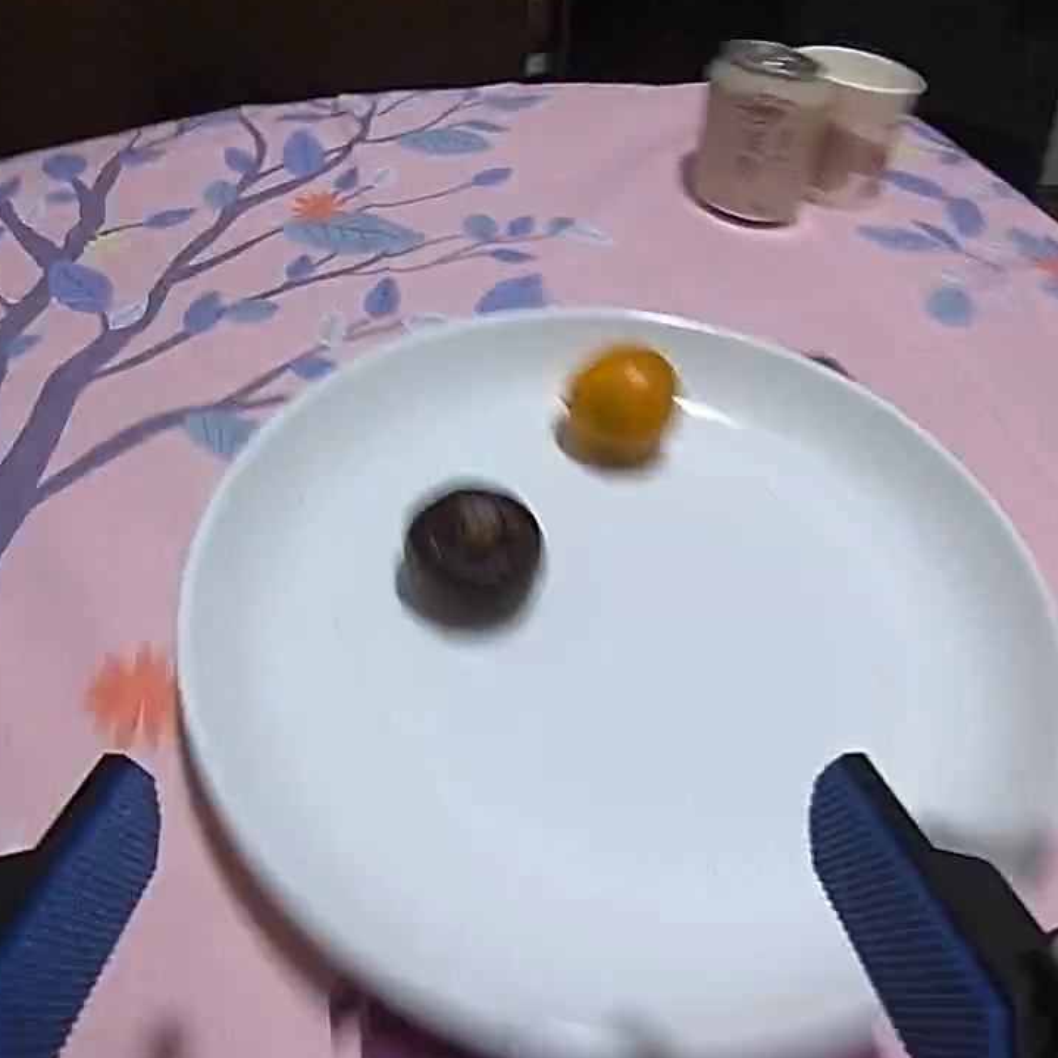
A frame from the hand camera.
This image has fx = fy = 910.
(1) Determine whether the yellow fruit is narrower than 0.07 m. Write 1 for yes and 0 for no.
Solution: 1
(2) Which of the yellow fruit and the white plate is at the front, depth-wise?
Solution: The white plate.
